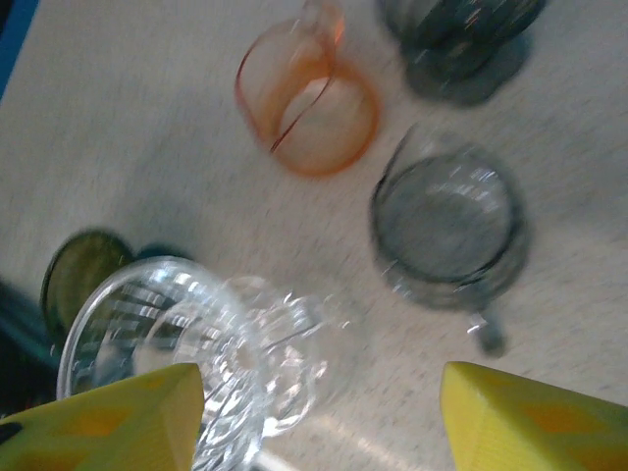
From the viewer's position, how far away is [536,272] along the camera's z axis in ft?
0.87

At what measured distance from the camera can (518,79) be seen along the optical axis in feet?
0.94

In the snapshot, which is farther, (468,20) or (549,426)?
(468,20)

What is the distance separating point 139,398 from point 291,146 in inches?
11.74

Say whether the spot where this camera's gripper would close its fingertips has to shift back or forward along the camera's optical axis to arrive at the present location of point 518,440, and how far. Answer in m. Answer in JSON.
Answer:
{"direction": "back", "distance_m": 0.034}

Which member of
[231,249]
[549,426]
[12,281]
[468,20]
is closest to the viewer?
[549,426]

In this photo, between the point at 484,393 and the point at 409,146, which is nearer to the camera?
the point at 484,393

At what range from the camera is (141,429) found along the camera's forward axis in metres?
0.06

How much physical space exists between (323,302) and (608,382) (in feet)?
0.65

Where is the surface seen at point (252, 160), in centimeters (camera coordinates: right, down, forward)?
(-5.9, -7.4, 36.1)

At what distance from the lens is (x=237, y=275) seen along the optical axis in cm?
34.9

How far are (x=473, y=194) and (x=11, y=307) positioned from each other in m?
0.52

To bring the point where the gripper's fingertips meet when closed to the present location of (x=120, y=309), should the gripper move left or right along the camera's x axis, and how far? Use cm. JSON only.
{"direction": "left", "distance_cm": 9.2}

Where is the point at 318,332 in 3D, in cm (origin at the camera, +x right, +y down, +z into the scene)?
(0.2, 7.6, 31.5)

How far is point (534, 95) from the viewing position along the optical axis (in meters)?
0.28

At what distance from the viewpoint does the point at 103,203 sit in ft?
1.39

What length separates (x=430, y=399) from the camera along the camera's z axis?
0.911 feet

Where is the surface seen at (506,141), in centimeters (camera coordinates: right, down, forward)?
(14.2, -7.3, 28.4)

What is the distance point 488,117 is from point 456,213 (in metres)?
0.08

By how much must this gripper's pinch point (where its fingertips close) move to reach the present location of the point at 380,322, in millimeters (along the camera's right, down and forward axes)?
(49, 30, 205)

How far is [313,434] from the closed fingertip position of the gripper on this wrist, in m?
0.24

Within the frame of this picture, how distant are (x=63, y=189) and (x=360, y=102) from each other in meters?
0.36

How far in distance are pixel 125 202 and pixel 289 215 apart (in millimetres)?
197

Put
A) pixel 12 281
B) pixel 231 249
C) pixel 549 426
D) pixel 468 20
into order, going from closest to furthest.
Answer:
pixel 549 426 < pixel 468 20 < pixel 231 249 < pixel 12 281

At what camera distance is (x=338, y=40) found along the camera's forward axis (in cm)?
34.6

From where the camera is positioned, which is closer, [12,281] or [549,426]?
[549,426]

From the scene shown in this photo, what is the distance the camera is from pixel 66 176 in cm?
45.1
